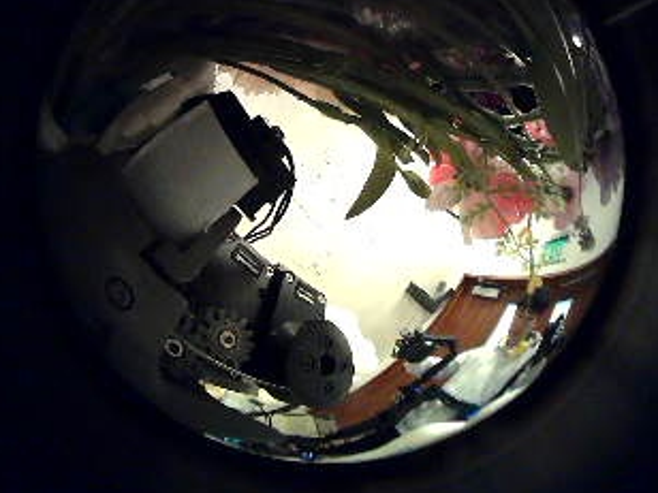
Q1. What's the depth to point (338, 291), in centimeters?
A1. 131 cm

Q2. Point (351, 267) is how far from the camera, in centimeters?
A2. 131 cm

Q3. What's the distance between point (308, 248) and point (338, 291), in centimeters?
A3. 40 cm

